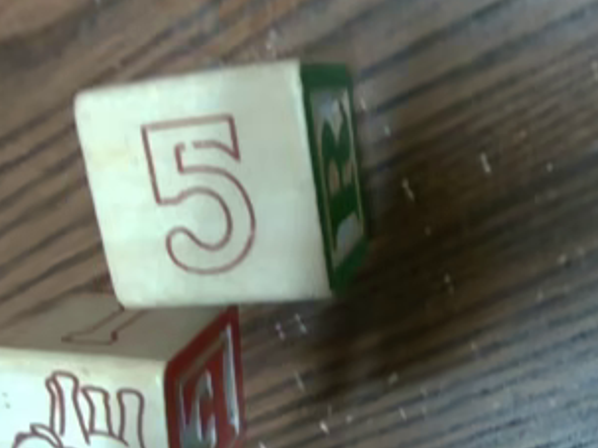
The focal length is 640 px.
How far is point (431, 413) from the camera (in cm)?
11.5
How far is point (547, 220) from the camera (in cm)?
10.2
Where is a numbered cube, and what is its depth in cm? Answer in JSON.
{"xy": [220, 154], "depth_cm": 7.8}
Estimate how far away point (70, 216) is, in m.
0.119
